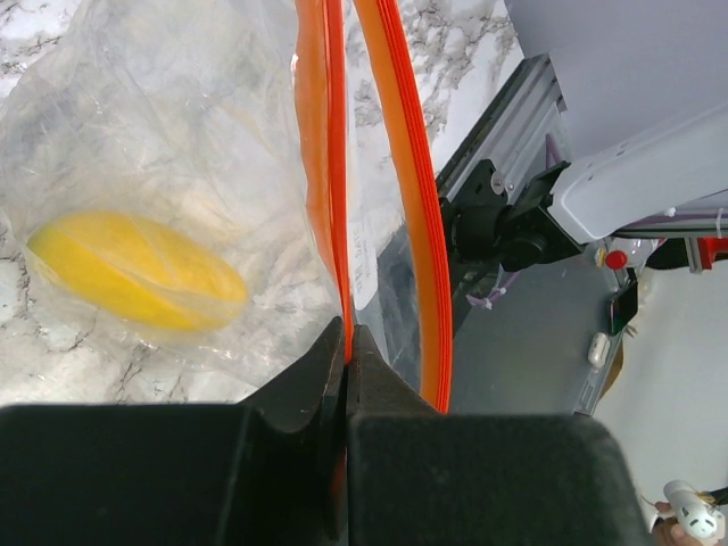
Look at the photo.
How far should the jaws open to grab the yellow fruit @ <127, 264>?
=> around 2.6 inches
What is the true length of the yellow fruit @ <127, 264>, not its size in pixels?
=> around 5.1 inches
